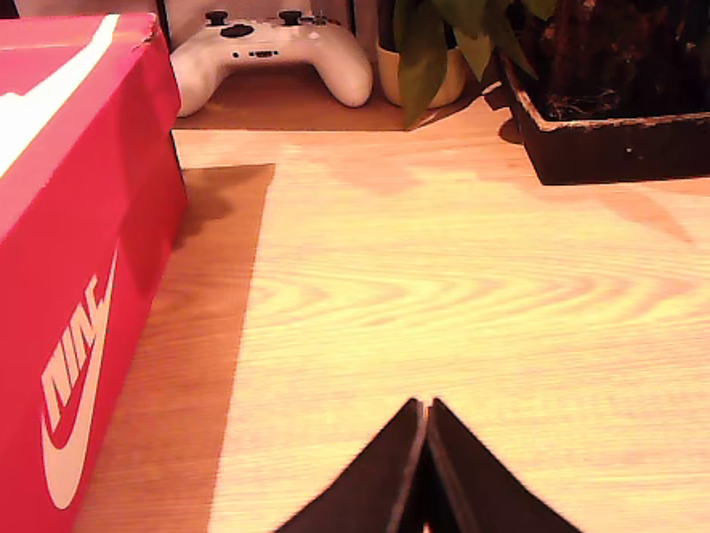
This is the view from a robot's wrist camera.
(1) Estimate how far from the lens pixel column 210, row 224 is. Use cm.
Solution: 43 cm
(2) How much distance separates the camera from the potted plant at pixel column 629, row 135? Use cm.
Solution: 41 cm
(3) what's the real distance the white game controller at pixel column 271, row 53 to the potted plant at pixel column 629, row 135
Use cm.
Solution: 28 cm
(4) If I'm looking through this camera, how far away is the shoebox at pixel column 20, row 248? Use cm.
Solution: 24 cm
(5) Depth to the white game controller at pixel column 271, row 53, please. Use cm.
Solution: 56 cm
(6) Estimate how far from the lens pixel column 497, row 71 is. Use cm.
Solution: 53 cm
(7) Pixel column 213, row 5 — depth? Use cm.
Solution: 58 cm
